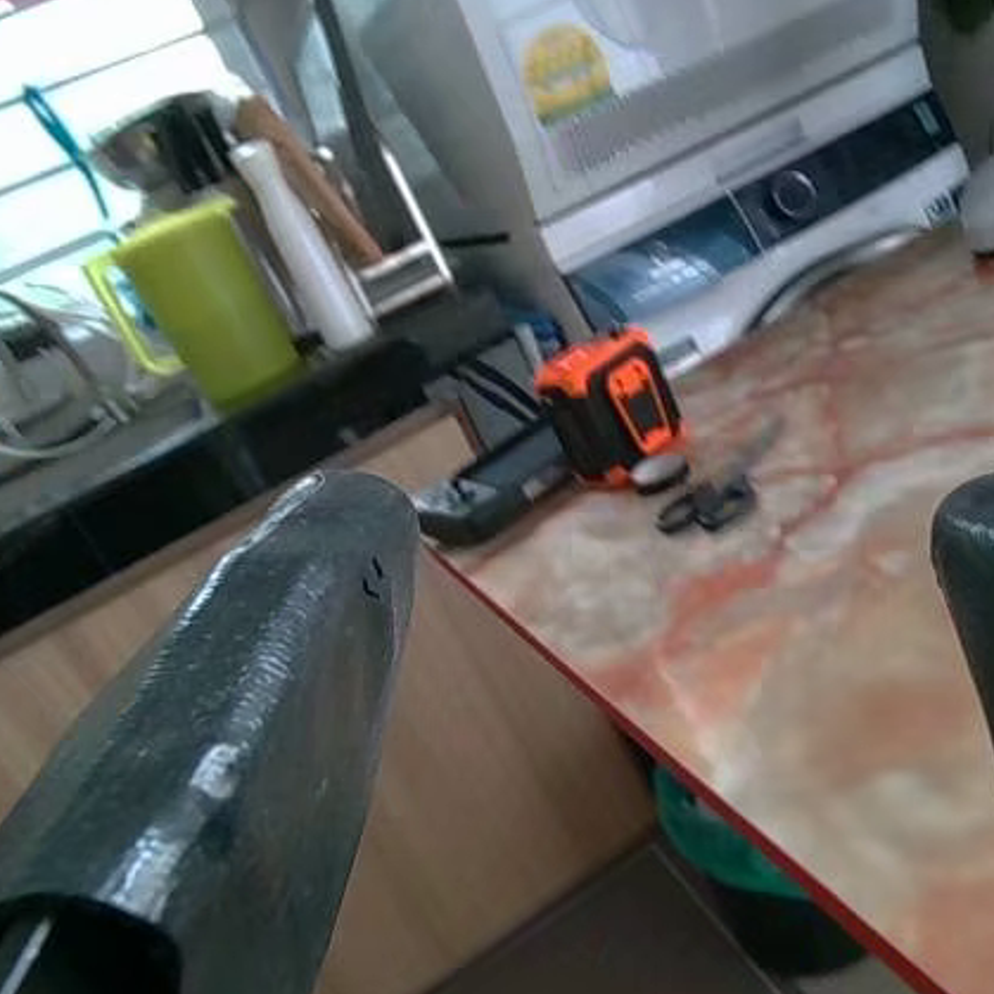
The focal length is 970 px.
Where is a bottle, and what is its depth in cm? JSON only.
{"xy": [333, 307], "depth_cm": 103.5}
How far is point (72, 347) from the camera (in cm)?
124.1
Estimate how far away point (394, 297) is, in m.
1.08
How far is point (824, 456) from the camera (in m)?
0.59
